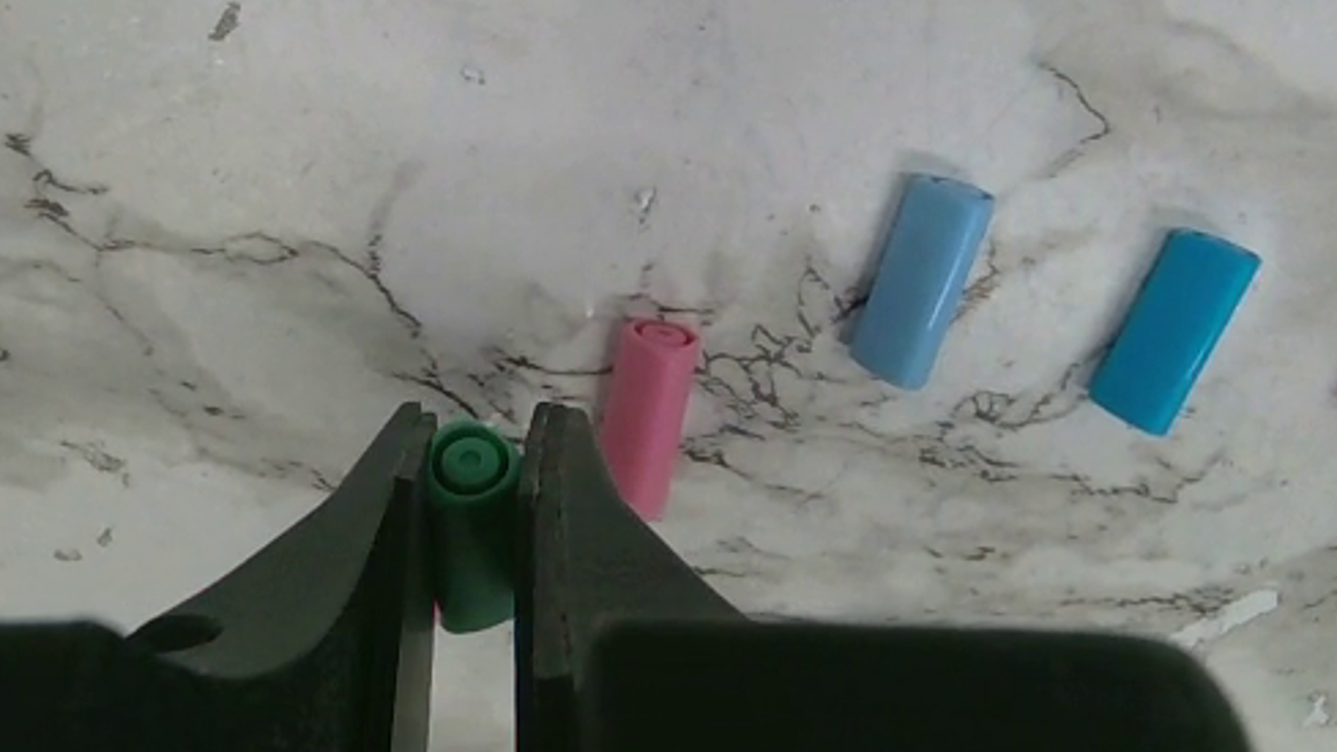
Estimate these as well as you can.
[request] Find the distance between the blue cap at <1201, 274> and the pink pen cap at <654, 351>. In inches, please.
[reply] 3.3 in
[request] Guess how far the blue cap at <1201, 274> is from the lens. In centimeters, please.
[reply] 16.0 cm
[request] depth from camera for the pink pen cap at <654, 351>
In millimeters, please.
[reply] 161 mm
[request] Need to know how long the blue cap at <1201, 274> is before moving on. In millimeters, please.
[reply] 31 mm
